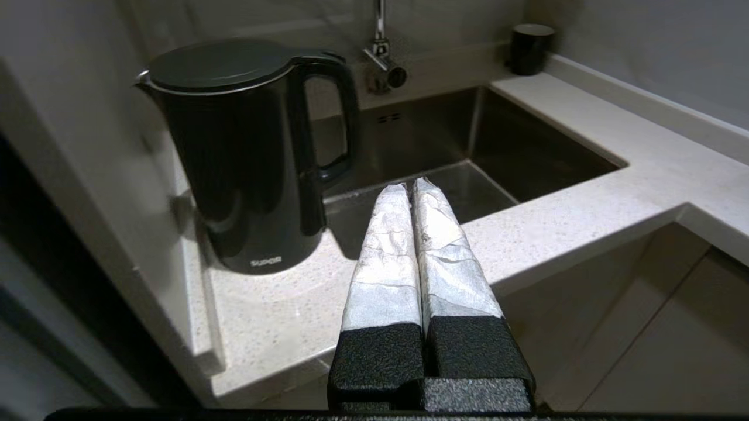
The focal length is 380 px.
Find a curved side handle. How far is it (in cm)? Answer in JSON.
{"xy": [320, 65], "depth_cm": 35.4}
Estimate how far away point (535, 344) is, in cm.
67.9
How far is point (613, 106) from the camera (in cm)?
76.3
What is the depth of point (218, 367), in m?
0.342
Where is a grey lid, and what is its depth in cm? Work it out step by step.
Pixel: (217, 65)
Opposite edges: (149, 75), (293, 54)
Size in pixels = √((293 − 149)² + (75 − 54)²) = 146 px
Physical size ≈ 11.9 cm
Distance from the camera = focal length × physical size / size in pixels = 380 × 11.9 / 146 = 31.0 cm
